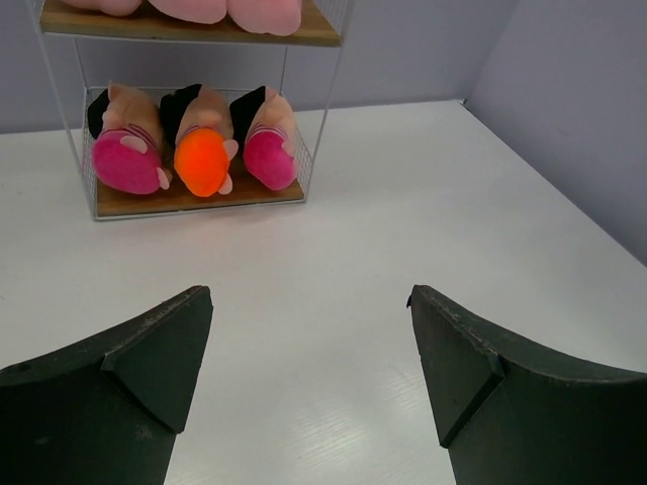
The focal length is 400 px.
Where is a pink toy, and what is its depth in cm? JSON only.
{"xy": [277, 17], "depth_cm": 38.3}
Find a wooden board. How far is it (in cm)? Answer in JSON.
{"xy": [147, 24], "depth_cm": 37.3}
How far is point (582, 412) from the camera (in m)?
0.05
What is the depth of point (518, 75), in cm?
89.2
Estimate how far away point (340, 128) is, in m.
0.79
